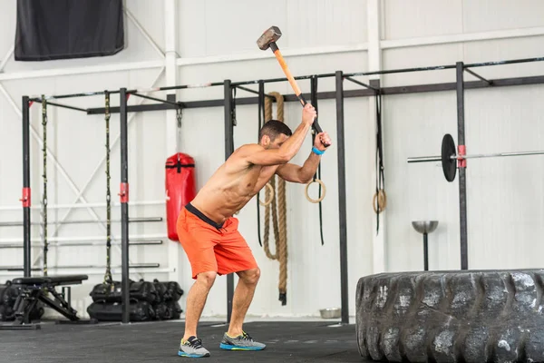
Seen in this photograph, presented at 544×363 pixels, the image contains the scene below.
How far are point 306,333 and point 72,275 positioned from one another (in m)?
3.13

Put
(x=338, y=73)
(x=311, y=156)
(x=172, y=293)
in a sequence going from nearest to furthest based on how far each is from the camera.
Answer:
(x=311, y=156)
(x=338, y=73)
(x=172, y=293)

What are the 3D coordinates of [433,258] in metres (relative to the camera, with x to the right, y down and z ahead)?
(1.60, 0.76, 8.45)

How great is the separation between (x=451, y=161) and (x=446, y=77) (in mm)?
1748

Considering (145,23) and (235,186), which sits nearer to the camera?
(235,186)

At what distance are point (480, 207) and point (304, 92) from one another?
221cm

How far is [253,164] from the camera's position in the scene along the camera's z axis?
197 inches

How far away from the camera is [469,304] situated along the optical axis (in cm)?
368

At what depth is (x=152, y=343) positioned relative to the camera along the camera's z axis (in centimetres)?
583

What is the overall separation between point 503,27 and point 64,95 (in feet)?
14.4

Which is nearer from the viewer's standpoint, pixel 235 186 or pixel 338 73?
pixel 235 186

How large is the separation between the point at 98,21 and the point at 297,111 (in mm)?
2514

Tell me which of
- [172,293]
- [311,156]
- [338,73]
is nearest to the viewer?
[311,156]

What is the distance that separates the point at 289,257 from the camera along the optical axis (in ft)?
29.4

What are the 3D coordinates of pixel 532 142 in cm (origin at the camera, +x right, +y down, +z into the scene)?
(249, -38, 818)

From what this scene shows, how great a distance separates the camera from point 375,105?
864cm

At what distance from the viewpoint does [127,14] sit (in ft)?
31.8

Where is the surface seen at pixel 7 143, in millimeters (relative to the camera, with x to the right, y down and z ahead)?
(-3111, -443, 10094)

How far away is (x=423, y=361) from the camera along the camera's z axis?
12.4ft

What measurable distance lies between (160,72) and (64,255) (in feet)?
7.75

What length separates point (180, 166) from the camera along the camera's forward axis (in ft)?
29.9

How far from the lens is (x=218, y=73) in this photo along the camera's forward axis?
9375 millimetres

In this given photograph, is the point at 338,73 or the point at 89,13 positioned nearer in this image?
the point at 338,73
